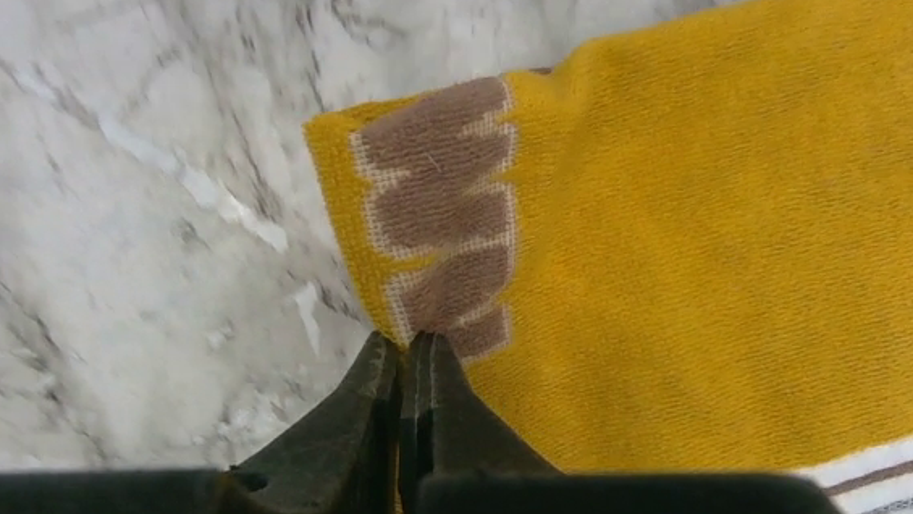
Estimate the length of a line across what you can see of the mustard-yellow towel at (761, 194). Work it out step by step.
Real size ≈ 13.2 cm
Edge pixels: (712, 12), (846, 508)
Size in the image = √((846 - 712)² + (508 - 12)²) = 514 px
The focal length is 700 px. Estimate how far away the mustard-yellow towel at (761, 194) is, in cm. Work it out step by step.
Depth = focal length × real size / size in the image = 700 × 13.2 / 514 = 18.0 cm
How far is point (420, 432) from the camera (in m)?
0.091
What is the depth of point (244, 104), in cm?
19.2
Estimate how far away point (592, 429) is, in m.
0.178
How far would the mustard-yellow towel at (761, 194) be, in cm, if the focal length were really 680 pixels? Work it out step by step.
Depth = focal length × real size / size in the image = 680 × 13.2 / 514 = 17.5 cm
